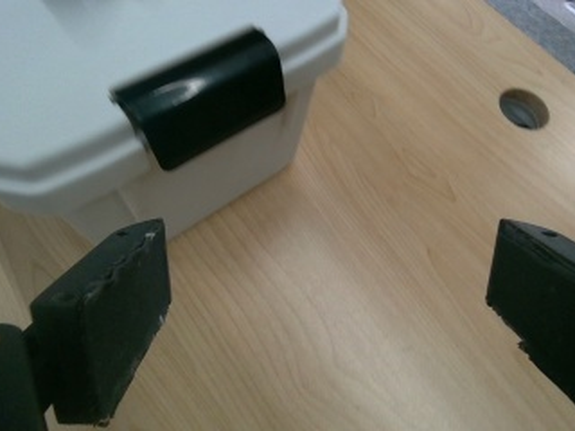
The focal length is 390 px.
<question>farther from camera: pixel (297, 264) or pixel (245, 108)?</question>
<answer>pixel (297, 264)</answer>
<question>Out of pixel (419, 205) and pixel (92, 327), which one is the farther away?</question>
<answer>pixel (419, 205)</answer>
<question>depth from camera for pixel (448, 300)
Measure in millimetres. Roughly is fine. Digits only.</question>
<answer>282</answer>
